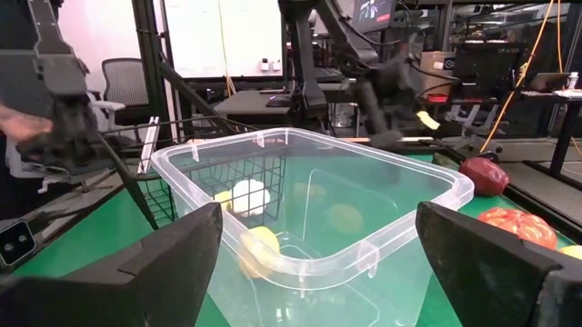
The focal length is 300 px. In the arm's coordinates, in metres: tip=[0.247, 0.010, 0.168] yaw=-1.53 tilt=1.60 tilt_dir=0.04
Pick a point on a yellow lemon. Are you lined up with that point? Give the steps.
Yellow lemon: pixel (261, 248)
Where the gripper would land, going straight down: below the image
Error right in the image ≈ -0.027 m
Error up in the image ≈ 0.028 m
Image right, in the arm's axes = (cos(yaw), sin(yaw)) = (cos(-1.53), sin(-1.53)) = (0.041, -0.999)
Image up, in the arm's axes = (-sin(yaw), cos(yaw)) = (0.999, 0.041)
Move = error right × image right + error up × image up = -0.027 × (0.041, -0.999) + 0.028 × (0.999, 0.041) = (0.027, 0.028) m
New position = tip + move = (0.247, 0.010) + (0.027, 0.028) = (0.274, 0.038) m
Length of the move = √(0.027² + 0.028²) = 0.039 m
Lined up (within 0.02 m)? 0.039 ≥ 0.02, so no
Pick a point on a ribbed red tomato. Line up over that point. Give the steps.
Ribbed red tomato: pixel (514, 221)
Where the gripper would land, going straight down: below the image
Error right in the image ≈ 0.246 m
Error up in the image ≈ 0.206 m
Image right, in the arm's axes = (cos(yaw), sin(yaw)) = (cos(-1.53), sin(-1.53)) = (0.041, -0.999)
Image up, in the arm's axes = (-sin(yaw), cos(yaw)) = (0.999, 0.041)
Move = error right × image right + error up × image up = 0.246 × (0.041, -0.999) + 0.206 × (0.999, 0.041) = (0.216, -0.237) m
New position = tip + move = (0.247, 0.010) + (0.216, -0.237) = (0.463, -0.227) m
Length of the move = √(0.216² + (-0.237)²) = 0.321 m
Lined up already (within 0.02 m)? 0.321 ≥ 0.02, so no
